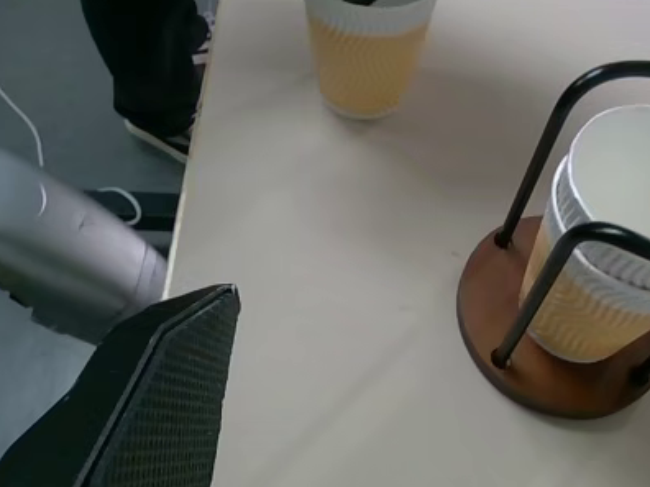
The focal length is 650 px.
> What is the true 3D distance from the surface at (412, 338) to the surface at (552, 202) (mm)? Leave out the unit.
108
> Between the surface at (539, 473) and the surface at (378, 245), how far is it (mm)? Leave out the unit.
133
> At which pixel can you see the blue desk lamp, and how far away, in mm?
can't see any blue desk lamp
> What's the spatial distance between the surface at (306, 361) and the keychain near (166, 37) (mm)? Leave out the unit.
keychain not found
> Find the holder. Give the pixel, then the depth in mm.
(596, 381), 272 millimetres
